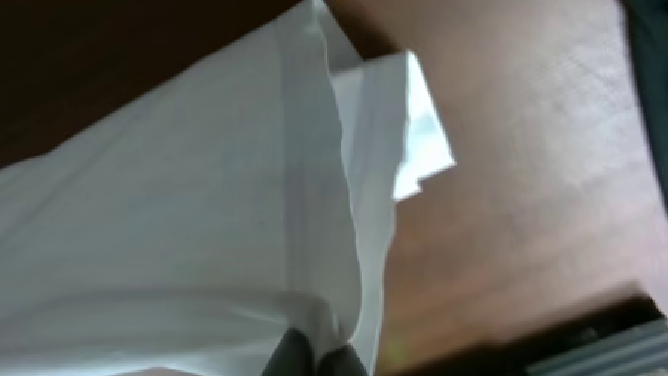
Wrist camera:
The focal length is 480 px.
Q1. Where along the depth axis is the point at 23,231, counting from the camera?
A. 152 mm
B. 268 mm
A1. B

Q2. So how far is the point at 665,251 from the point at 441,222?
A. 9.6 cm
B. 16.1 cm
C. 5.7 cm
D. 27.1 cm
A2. B

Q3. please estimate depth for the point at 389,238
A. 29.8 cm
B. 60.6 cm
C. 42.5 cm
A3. A

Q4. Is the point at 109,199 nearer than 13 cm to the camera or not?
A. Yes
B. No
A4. B

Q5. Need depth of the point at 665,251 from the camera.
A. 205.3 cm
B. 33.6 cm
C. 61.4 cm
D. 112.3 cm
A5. B

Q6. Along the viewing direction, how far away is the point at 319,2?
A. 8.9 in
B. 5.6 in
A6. A

